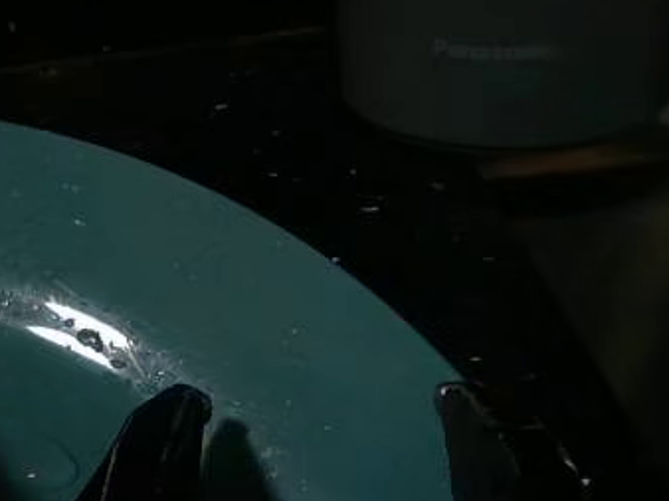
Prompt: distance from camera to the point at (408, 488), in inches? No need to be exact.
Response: 4 in

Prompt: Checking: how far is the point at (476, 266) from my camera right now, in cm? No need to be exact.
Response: 22 cm

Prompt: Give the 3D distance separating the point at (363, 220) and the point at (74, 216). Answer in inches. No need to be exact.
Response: 5 in

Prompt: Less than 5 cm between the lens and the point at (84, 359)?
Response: no

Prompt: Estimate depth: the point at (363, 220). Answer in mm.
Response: 239 mm

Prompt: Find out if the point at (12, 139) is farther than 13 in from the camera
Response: no

